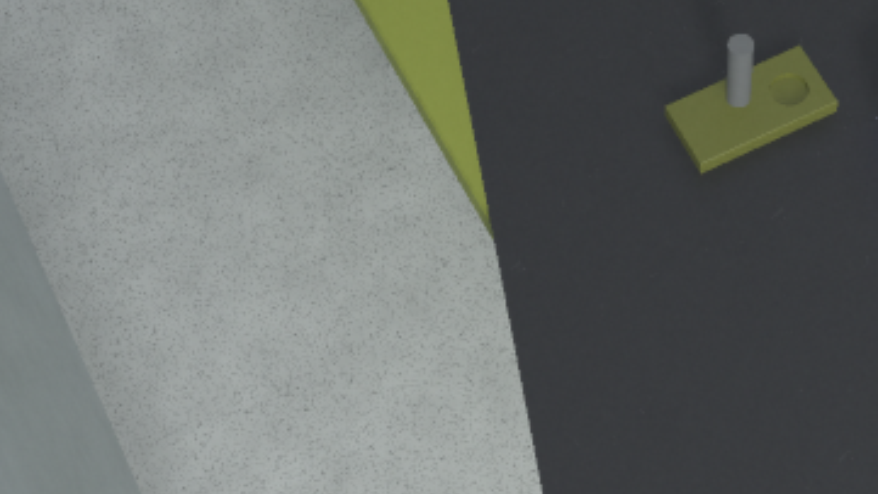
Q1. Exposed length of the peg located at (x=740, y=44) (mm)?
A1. 54

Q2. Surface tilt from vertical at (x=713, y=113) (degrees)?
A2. 89

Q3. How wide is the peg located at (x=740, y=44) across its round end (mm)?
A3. 15

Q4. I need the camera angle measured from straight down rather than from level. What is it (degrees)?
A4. 29

